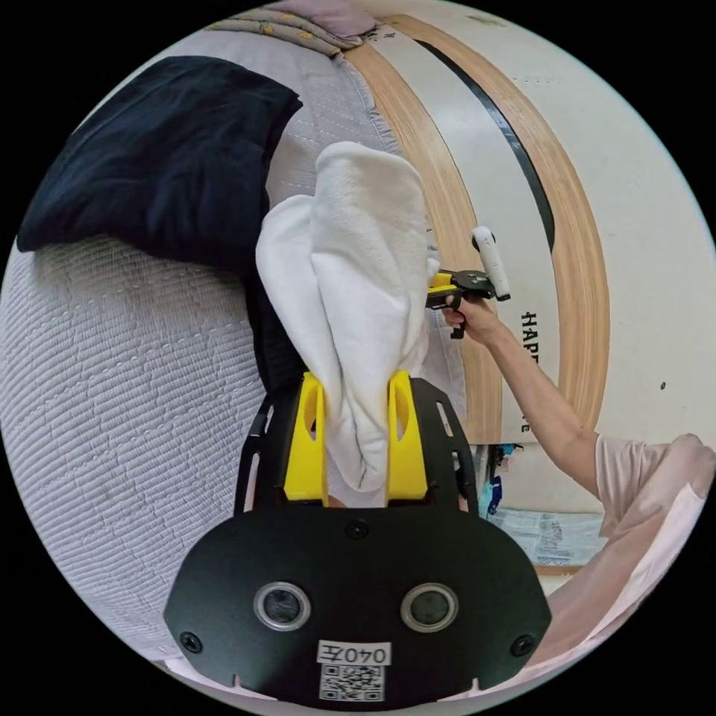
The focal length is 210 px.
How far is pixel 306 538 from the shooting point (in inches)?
1.70

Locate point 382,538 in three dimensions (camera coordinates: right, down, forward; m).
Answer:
(0.006, 0.045, 0.044)

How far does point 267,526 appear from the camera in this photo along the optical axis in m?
0.045

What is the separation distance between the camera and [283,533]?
4.3 centimetres

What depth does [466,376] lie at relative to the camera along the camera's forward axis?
456 millimetres

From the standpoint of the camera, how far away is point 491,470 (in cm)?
54.5

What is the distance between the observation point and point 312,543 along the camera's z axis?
4.2 centimetres

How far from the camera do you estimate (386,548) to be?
41 mm

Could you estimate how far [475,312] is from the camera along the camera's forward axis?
0.896 feet

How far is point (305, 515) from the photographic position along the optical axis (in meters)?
0.049
